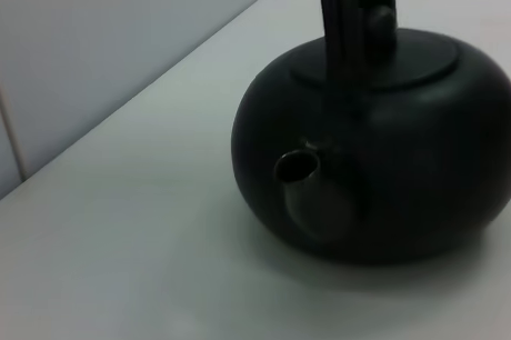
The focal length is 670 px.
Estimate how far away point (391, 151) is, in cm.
27.1
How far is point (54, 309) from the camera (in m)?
0.321
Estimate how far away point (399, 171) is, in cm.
27.2
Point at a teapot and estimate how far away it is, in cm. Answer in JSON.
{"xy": [404, 155], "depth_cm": 27.1}
